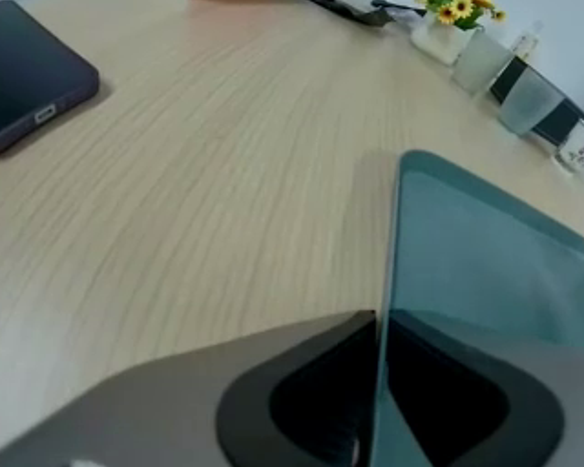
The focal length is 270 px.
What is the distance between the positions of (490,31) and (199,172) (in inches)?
37.06

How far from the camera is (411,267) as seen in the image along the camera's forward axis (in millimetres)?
138

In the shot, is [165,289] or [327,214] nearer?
[165,289]

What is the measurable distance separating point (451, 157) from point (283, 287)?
0.192 metres

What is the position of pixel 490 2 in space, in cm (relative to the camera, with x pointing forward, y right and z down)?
(30.2, 33.6, -42.2)

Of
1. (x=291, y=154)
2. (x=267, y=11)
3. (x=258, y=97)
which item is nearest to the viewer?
(x=291, y=154)

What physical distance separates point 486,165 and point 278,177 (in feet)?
0.717

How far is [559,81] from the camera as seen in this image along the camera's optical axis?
0.557 m

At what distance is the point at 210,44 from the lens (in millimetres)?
199

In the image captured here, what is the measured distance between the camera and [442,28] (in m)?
0.355

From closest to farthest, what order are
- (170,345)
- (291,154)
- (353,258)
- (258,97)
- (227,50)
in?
(170,345) < (353,258) < (291,154) < (258,97) < (227,50)

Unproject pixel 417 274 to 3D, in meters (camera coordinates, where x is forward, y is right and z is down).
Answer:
(0.136, 0.064, 0.024)

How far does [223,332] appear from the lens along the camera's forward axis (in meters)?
0.101

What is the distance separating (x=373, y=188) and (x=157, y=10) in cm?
25.8

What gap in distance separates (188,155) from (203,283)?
6.5 cm

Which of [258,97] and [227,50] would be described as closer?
[258,97]

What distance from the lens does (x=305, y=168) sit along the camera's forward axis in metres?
0.154

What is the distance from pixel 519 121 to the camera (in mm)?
296

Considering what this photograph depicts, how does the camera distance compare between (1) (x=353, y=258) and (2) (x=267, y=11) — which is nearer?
(1) (x=353, y=258)

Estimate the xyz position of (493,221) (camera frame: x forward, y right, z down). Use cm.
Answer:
(17.0, 14.8, -0.4)

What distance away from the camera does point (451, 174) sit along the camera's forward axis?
0.174 metres

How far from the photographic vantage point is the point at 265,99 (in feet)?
0.586

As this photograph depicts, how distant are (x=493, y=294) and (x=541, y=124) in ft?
1.609
